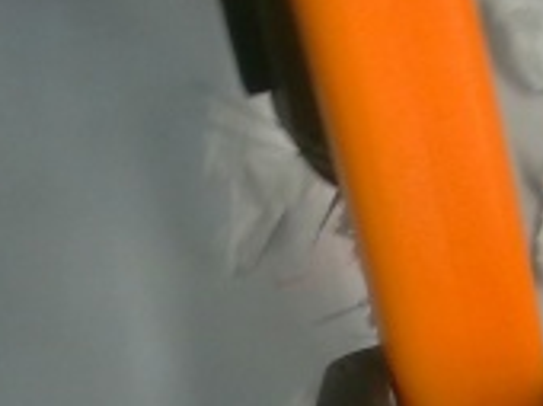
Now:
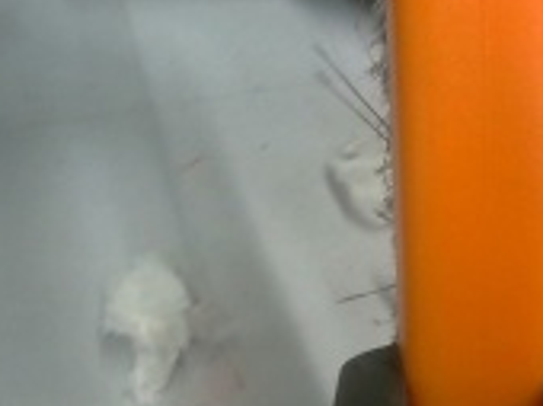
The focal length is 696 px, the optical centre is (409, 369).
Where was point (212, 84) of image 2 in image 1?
out of view
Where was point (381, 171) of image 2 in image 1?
out of view
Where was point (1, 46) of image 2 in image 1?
out of view
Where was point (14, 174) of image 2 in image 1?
out of view
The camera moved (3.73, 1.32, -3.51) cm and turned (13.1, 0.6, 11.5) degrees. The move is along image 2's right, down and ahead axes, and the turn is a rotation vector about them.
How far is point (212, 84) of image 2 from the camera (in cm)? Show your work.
Same point in image 1: out of view, so can't triangulate
Estimated depth ≈ 31.7 cm
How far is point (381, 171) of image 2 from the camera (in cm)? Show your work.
Same point in image 1: out of view, so can't triangulate
Estimated depth ≈ 29.6 cm
